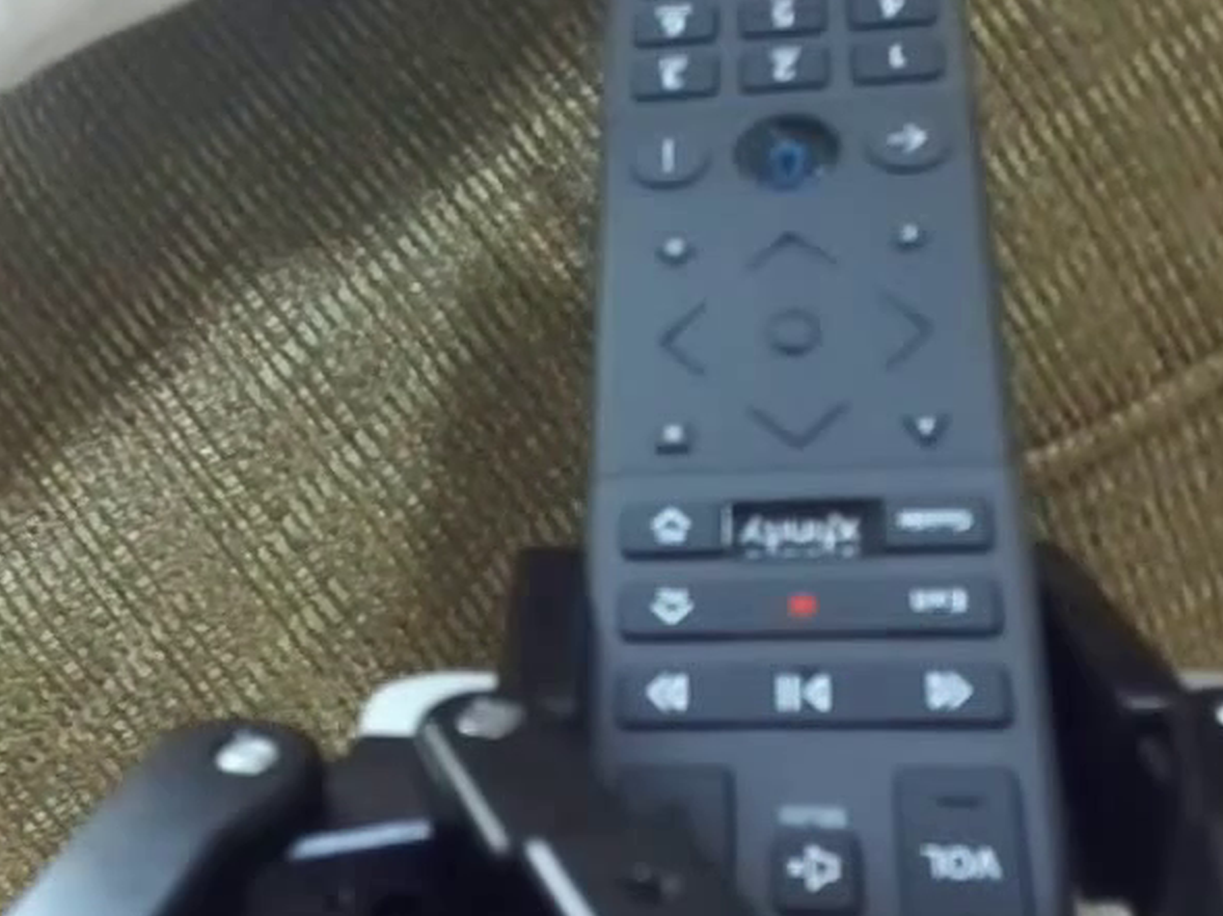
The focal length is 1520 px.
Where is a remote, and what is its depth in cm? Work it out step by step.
Position in the image: (814, 611)
Opposite edges: (597, 425), (1006, 379)
Size in pixels = √((1006 - 597)² + (425 - 379)²) = 412 px
True size ≈ 4.2 cm
Distance from the camera = focal length · true size / size in pixels = 1520 · 4.2 / 412 = 15.5 cm
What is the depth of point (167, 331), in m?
0.285
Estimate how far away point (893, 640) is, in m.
0.143
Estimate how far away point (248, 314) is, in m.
0.282
